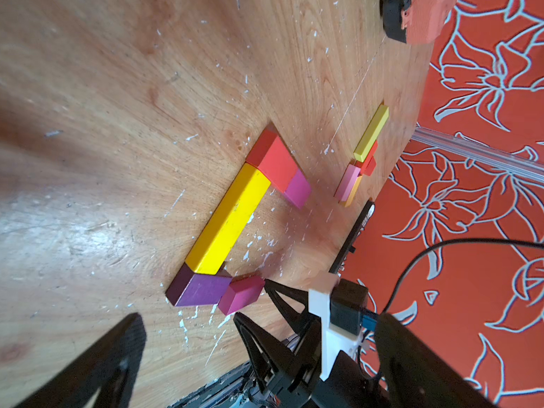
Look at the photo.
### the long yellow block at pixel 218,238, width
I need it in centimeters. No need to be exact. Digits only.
3

